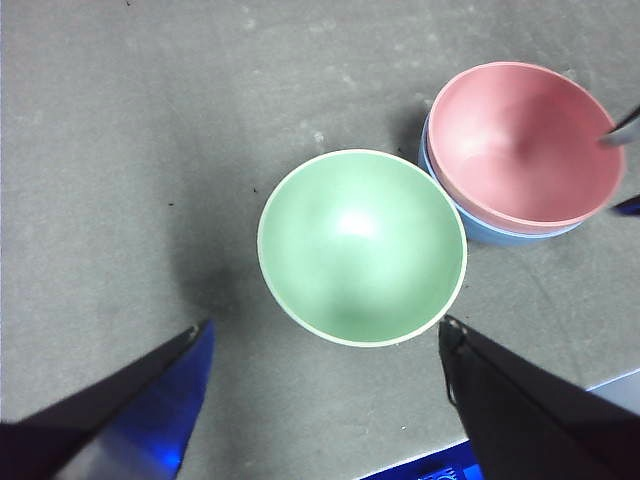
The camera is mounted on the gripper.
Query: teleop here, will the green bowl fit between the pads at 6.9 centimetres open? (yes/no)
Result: no
